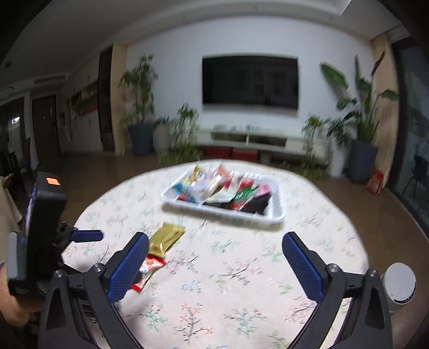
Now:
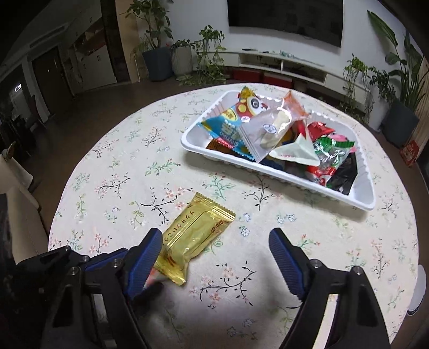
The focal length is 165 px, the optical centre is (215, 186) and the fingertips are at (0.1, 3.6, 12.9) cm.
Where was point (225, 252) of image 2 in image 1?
[181, 246]
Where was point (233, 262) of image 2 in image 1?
[186, 251]
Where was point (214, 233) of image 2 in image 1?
[175, 237]
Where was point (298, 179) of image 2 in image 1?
[223, 210]
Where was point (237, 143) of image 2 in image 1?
[190, 196]
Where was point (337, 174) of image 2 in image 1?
[251, 205]
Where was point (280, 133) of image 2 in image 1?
[212, 188]
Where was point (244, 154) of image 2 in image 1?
[193, 201]
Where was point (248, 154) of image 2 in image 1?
[196, 201]
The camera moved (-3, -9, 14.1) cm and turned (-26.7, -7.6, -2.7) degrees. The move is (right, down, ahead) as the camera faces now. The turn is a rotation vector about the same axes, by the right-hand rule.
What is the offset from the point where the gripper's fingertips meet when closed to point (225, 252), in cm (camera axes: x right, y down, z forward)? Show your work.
In image 1: (181, 246)
Lens distortion: small
Without the rotation = (181, 246) rotated by (26.7, 7.6, 2.7) degrees = (204, 165)
Parallax in y = 165 - 252 = -87 px
Pixels from centre = 165 - 186 = -21 px
Depth = (focal length * move down - pixels from centre * move ahead) / parallax = (165 * (-9) - (-21) * 14.1) / (-87) = (-1485 - (-296.1)) / (-87) = -1188.9 / (-87) = 13.7 cm
Right of the camera: about 0.9 cm
Down from the camera: about 5.7 cm
From the fingertips = (right, down, depth) - fingertips = (0.9, 5.7, 13.7) - (0.1, 3.6, 12.9) = (0.8, 2.1, 0.8) cm
Would the fingertips close on that exact spot? no
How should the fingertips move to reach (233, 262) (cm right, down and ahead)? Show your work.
In image 1: (186, 251)
Lens distortion: small
Without the rotation = (186, 251) rotated by (26.7, 7.6, 2.7) degrees = (209, 170)
Parallax in y = 170 - 262 = -92 px
Pixels from centre = 170 - 186 = -16 px
Depth = (focal length * move down - pixels from centre * move ahead) / parallax = (165 * (-9) - (-16) * 14.1) / (-92) = (-1485 - (-225.6)) / (-92) = -1259.4 / (-92) = 13.7 cm
Right of the camera: about 1.6 cm
Down from the camera: about 6.8 cm
From the fingertips = (right, down, depth) - fingertips = (1.6, 6.8, 13.7) - (0.1, 3.6, 12.9) = (1.5, 3.2, 0.8) cm
Would the fingertips close on that exact spot? no
